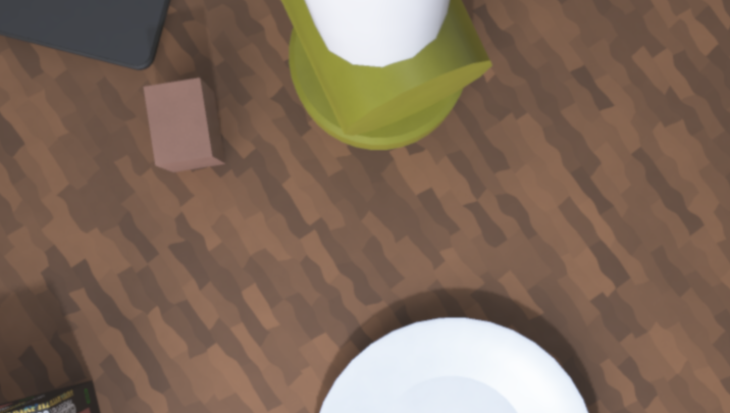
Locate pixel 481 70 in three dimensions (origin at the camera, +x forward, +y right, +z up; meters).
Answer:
(0.426, 0.065, 0.076)

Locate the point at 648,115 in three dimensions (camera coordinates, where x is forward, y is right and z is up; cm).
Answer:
(53.2, 19.9, 6.4)

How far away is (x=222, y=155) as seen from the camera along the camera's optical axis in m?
0.53

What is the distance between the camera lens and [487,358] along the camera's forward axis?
0.51 meters

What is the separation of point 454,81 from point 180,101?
18.1cm

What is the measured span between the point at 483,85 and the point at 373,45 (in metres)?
0.21

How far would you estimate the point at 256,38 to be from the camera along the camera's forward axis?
1.759 feet

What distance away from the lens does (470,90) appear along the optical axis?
0.53 meters

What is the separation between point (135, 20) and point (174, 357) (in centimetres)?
23.2

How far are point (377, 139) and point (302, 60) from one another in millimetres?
71

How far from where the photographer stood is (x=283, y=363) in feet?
1.72

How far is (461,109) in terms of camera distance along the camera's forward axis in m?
0.53

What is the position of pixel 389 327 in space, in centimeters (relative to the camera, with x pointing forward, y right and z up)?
(52.5, 1.7, -8.4)

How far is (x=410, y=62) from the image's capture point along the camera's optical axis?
0.38 m

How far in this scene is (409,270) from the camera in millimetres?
527

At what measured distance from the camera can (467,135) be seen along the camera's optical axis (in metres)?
0.53

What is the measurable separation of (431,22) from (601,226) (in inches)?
9.74
